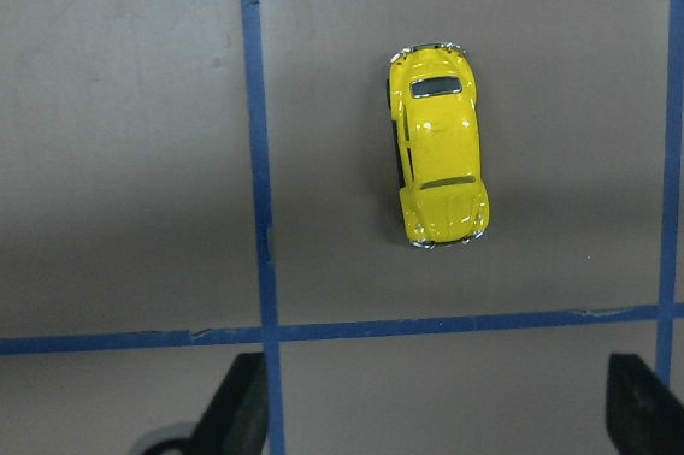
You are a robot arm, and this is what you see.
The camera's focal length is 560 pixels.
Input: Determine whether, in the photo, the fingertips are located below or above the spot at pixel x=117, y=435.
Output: above
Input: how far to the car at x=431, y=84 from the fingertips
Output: approx 153 millimeters
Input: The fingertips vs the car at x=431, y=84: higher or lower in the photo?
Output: lower
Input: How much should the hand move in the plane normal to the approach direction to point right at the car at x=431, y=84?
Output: 9 millimeters right / 86 millimeters up
